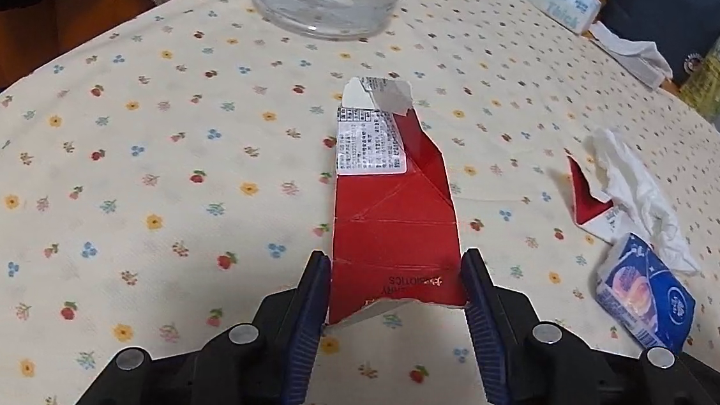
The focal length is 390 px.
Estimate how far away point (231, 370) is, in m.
0.063
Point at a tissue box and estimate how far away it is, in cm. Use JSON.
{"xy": [639, 290], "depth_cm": 18.3}
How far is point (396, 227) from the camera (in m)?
0.143
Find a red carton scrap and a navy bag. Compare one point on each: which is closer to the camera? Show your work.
Red carton scrap: at (394, 224), depth: about 14.3 cm
Navy bag: at (657, 2), depth: about 51.8 cm
Compare the depths: 14.3 < 51.8
Closer: red carton scrap
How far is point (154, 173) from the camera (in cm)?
16.0
